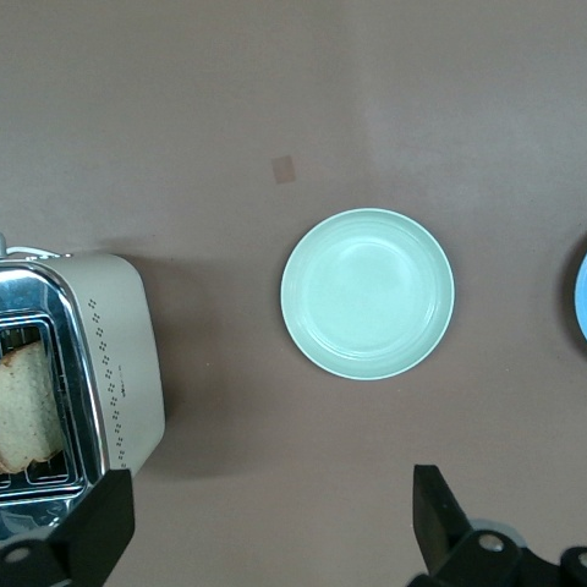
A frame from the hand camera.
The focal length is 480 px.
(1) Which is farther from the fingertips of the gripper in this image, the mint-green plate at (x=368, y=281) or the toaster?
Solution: The mint-green plate.
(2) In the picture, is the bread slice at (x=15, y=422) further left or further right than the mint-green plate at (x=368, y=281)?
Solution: Left.
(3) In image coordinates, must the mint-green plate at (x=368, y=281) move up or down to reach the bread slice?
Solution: Down.
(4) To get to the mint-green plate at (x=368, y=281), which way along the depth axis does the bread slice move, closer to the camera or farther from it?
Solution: Farther.
